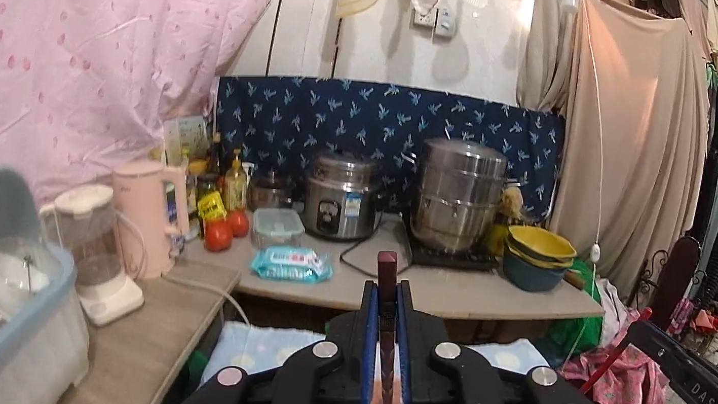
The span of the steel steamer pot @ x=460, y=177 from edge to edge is 10 inches.
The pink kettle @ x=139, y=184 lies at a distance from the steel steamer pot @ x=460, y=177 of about 31 inches.
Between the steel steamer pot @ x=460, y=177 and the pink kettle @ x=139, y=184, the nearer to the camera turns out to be the pink kettle.
